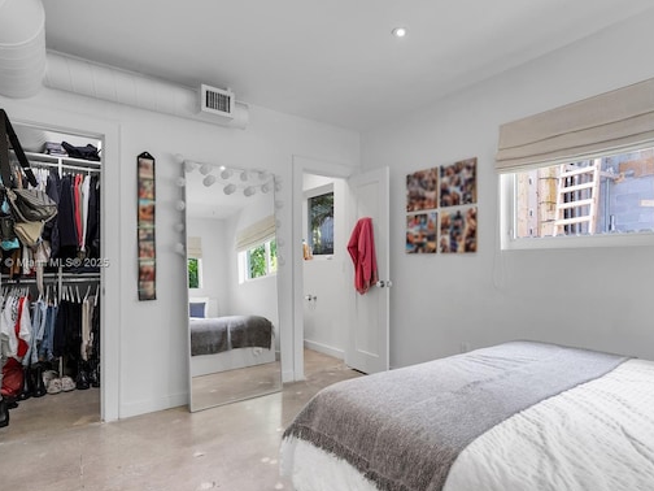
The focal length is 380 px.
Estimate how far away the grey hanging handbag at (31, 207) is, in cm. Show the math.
Endpoints: (9, 204), (56, 205)
Physical size ≈ 28.6 cm
Size in the image = √((56 − 9)² + (205 − 204)²) = 47 px
Depth = focal length × physical size ÷ size in the image = 380 × 28.6 ÷ 47 = 231.2 cm
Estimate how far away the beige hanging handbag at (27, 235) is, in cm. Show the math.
Endpoints: (13, 227), (44, 227)
Physical size ≈ 19.0 cm
Size in the image = 44 − 13 = 31 px
Depth = focal length × physical size ÷ size in the image = 380 × 19.0 ÷ 31 = 232.9 cm
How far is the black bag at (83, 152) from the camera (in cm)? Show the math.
Endpoints: (62, 147), (99, 151)
Physical size ≈ 35.3 cm
Size in the image = √((99 − 62)² + (151 − 147)²) = 37 px
Depth = focal length × physical size ÷ size in the image = 380 × 35.3 ÷ 37 = 362.5 cm
